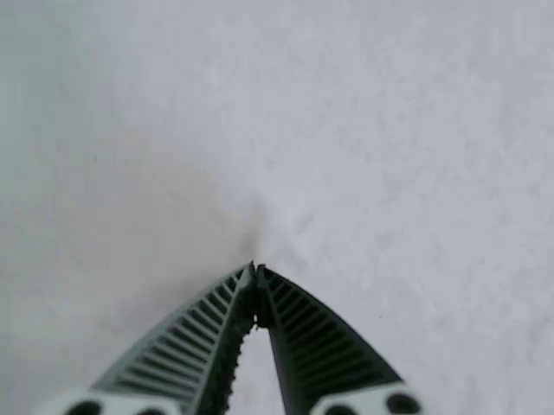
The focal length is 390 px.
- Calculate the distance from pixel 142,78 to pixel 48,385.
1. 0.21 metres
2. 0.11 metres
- 2.
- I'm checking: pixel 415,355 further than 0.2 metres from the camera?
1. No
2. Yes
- 1.
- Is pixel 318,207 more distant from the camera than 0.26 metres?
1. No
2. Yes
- 1.
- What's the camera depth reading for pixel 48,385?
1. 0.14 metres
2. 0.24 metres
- 1.
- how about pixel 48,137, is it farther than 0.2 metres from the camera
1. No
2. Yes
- 1.
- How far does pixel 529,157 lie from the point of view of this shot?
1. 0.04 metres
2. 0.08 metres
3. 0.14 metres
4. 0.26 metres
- 3.
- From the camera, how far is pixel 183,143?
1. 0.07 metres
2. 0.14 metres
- 2.
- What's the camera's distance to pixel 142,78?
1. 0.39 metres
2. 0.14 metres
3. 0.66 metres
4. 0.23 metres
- 2.
